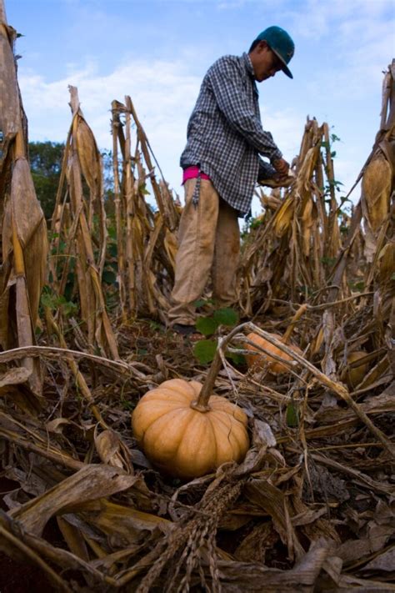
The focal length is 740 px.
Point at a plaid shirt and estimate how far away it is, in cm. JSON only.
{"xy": [230, 132], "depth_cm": 392.8}
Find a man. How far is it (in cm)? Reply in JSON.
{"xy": [223, 172], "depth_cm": 390.7}
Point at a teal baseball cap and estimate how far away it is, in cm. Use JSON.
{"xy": [279, 45], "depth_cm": 391.8}
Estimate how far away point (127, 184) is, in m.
3.987
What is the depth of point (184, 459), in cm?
221.7
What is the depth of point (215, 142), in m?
3.895
